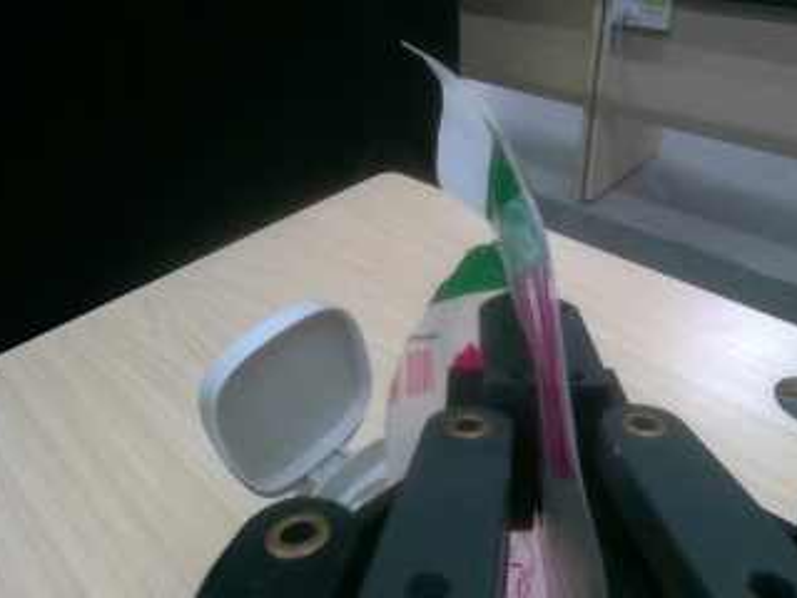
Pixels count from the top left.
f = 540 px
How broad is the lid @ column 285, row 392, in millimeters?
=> approximately 76 millimeters
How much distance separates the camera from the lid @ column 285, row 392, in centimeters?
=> approximately 22.4 centimeters
